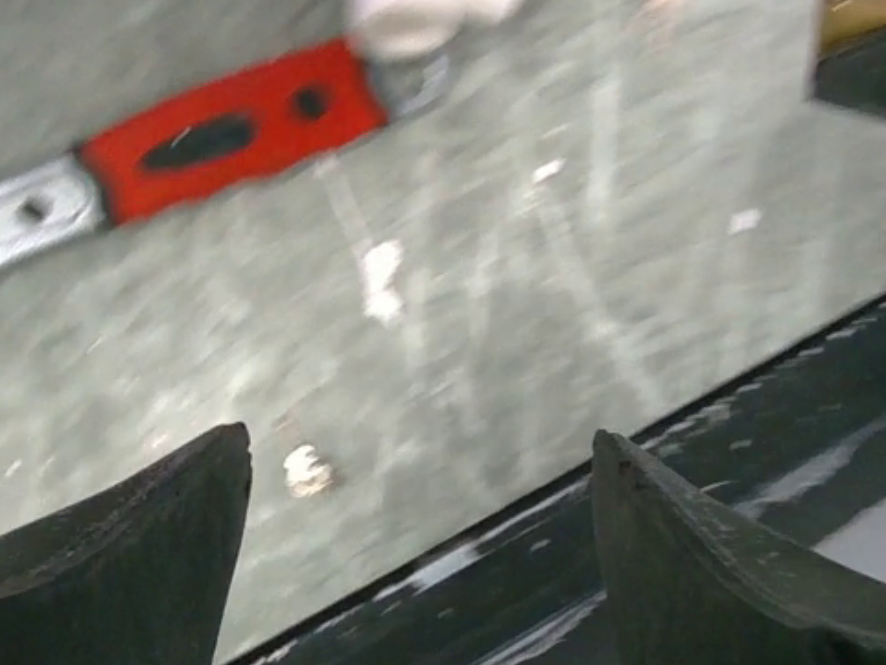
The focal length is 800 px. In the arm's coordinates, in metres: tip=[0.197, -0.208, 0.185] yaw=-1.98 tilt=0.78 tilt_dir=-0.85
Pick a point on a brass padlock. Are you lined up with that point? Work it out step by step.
Brass padlock: at (868, 6)
Going straight down, the gripper lands at: (263, 315)
Error right in the picture: about 0.127 m
Error up in the picture: about 0.093 m
Picture right, in the arm's axes = (cos(yaw), sin(yaw)) = (cos(-1.98), sin(-1.98)) = (-0.398, -0.917)
Picture up, in the arm's axes = (-sin(yaw), cos(yaw)) = (0.917, -0.398)
Move = error right * picture right + error up * picture up = 0.127 * (-0.398, -0.917) + 0.093 * (0.917, -0.398) = (0.035, -0.153) m
Target = tip + move = (0.197, -0.208) + (0.035, -0.153) = (0.232, -0.361) m
Length of the move = sqrt(0.035^2 + (-0.153)^2) = 0.157 m
Lined up (within 0.02 m)? 0.157 >= 0.02, so no
